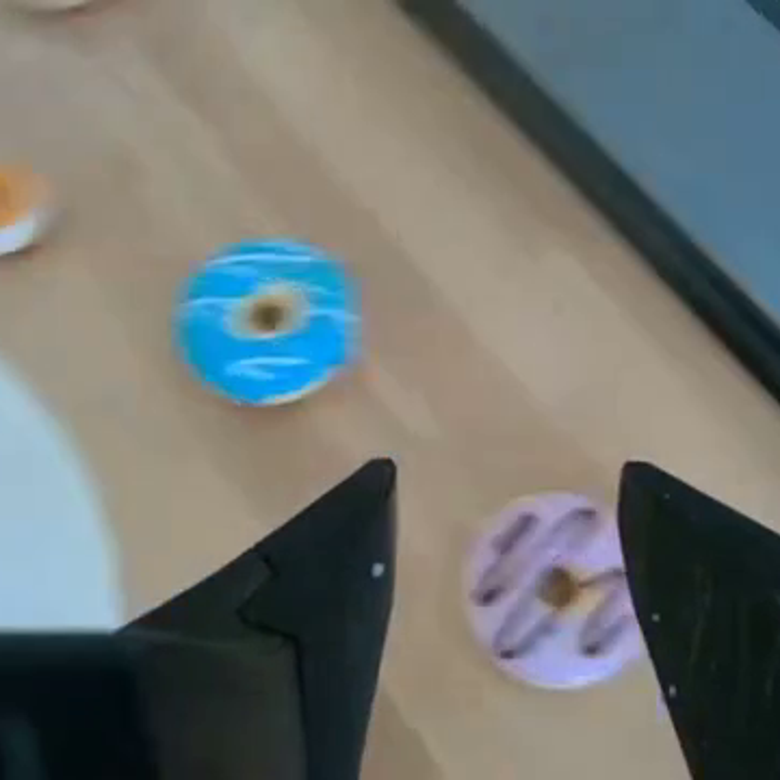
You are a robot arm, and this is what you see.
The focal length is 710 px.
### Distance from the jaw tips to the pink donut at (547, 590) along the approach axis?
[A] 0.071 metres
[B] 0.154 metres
[B]

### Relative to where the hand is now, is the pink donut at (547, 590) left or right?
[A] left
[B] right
[B]

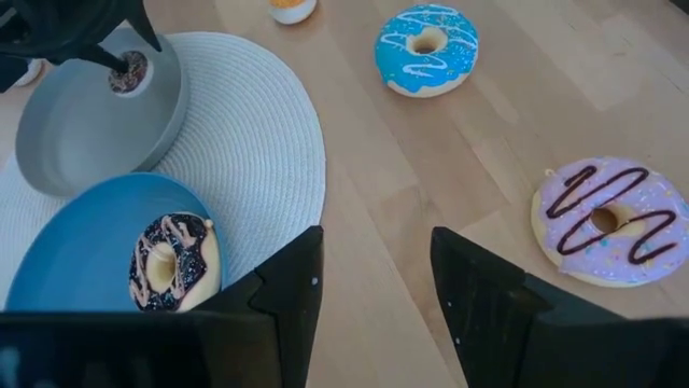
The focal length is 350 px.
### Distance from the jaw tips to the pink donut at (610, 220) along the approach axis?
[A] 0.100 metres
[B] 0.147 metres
[A]

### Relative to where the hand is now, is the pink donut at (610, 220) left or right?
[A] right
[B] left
[A]

